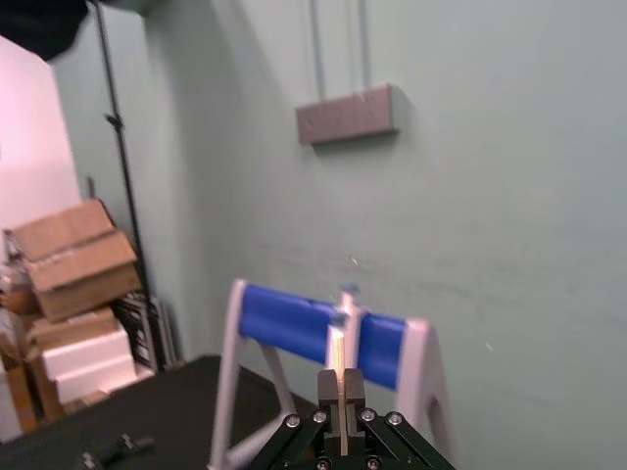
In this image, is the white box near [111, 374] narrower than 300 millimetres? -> yes
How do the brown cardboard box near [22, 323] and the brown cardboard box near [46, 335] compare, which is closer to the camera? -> the brown cardboard box near [46, 335]
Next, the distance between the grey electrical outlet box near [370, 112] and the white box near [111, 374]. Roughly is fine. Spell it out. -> one thousand five hundred seventy-four millimetres
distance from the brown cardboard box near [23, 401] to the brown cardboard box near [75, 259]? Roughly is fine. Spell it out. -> nine hundred twenty-one millimetres
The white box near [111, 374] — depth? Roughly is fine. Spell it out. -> one thousand six hundred fifty-seven millimetres
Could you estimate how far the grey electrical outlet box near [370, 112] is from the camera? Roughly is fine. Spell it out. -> seven hundred seventy-seven millimetres
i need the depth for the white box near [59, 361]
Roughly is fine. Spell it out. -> one thousand five hundred fifty-three millimetres
